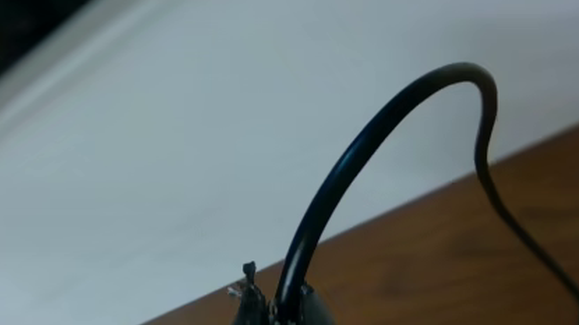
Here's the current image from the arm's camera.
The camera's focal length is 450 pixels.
point (189, 258) depth value: 0.573 m
depth reading for point (143, 42): 0.359 m
point (437, 23) depth: 0.386 m
